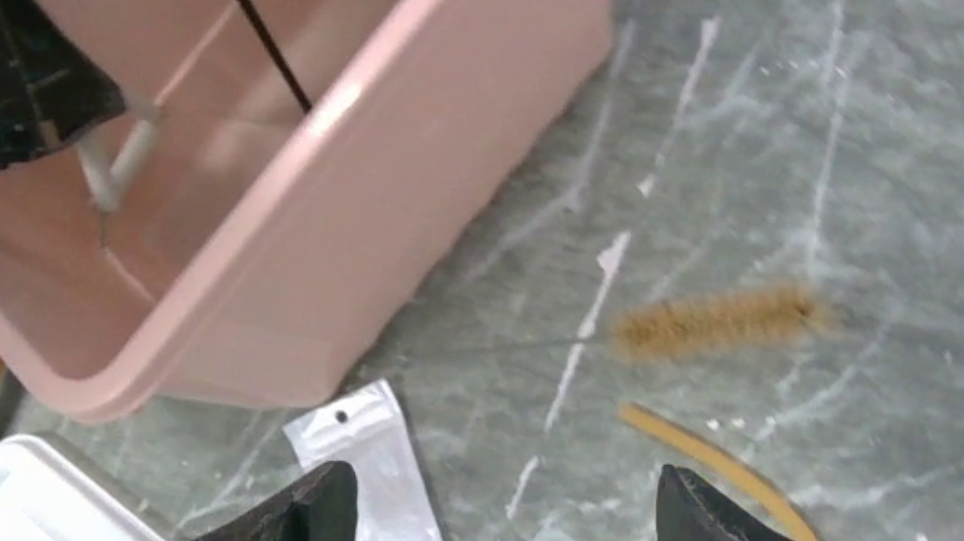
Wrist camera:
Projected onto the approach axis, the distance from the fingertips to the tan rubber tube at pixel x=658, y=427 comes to 5.0 inches.
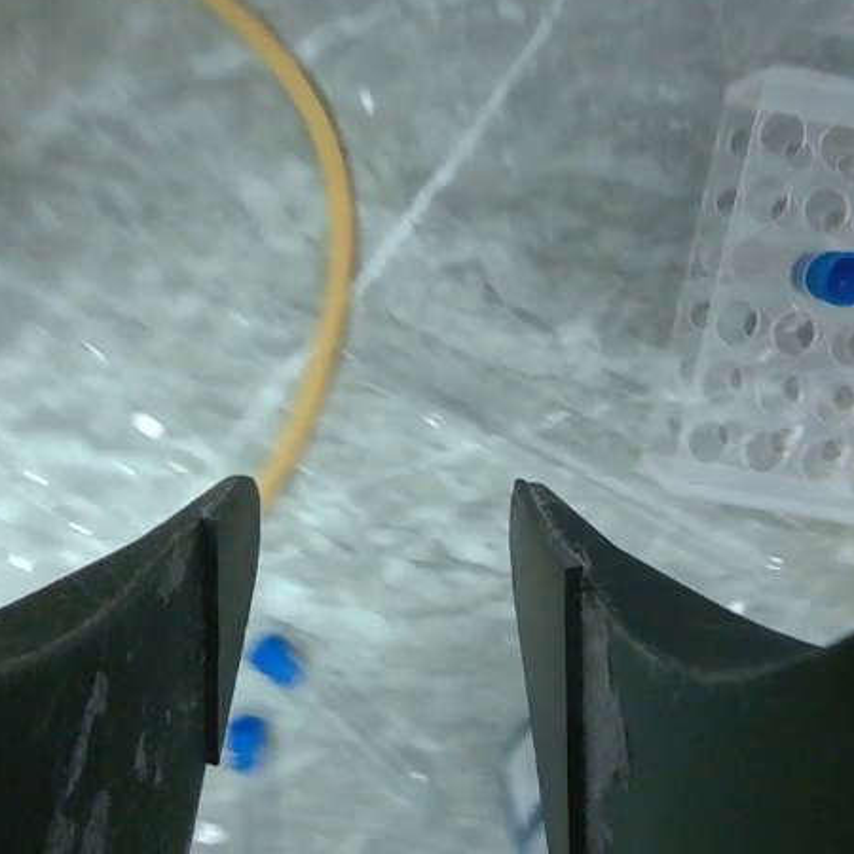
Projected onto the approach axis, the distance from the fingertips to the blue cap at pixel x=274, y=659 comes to 1.4 inches.
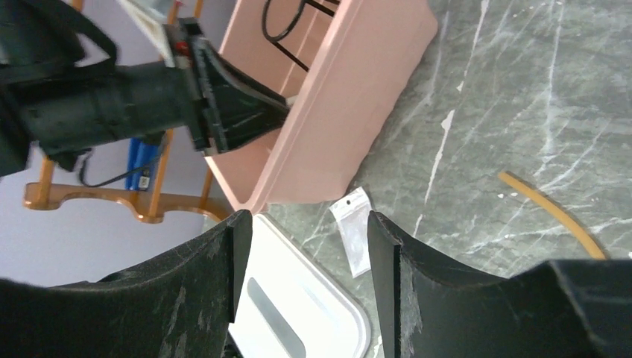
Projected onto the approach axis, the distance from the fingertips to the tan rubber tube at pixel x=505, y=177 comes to 4.0 inches.
